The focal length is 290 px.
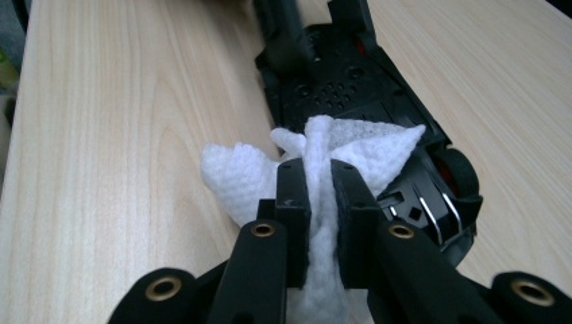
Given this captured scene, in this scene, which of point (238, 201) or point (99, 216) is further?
point (99, 216)

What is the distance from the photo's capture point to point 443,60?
10.31 inches

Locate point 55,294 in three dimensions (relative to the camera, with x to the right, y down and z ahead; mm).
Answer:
(-83, 48, 105)

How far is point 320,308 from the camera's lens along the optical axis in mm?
75

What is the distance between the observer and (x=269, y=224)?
0.224ft

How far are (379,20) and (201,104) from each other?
0.203 metres

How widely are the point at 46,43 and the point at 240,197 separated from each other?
171mm

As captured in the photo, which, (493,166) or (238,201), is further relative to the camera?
(493,166)

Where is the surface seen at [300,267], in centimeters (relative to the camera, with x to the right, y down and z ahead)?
(0.4, 2.7, 7.5)

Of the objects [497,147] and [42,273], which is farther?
[497,147]

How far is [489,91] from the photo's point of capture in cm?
24.8

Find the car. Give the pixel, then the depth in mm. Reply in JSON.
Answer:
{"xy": [351, 87], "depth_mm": 159}

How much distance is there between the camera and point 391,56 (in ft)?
0.810

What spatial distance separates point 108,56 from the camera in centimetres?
17.8

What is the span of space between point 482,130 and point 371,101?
0.118 metres

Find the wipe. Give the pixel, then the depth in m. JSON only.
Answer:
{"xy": [236, 176], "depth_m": 0.093}

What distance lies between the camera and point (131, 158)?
0.142 meters

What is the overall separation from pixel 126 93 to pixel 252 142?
0.252ft

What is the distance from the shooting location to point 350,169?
3.55 inches
